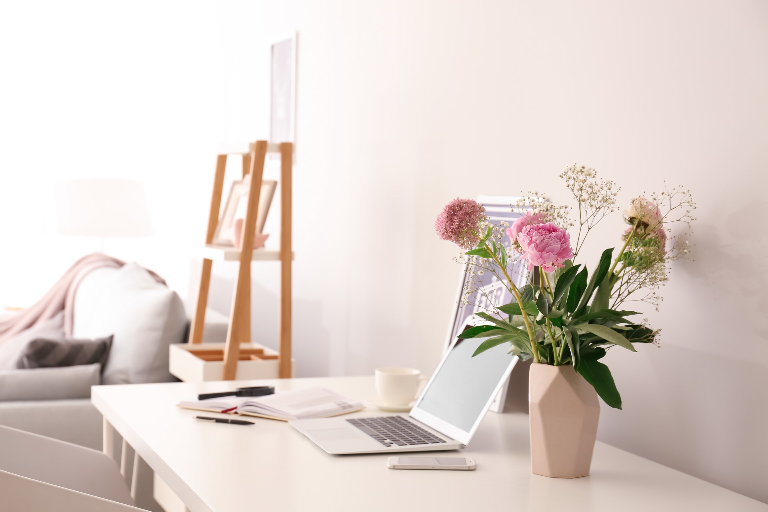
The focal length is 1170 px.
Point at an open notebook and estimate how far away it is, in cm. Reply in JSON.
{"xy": [281, 404], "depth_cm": 206.9}
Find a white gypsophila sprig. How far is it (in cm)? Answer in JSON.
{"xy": [657, 250], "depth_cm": 174.6}
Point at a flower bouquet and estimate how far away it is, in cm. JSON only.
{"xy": [567, 301], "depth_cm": 175.2}
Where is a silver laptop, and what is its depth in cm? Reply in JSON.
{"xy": [430, 410], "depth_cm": 202.9}
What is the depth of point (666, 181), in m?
1.896
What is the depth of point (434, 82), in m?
2.491
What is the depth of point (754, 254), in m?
1.759
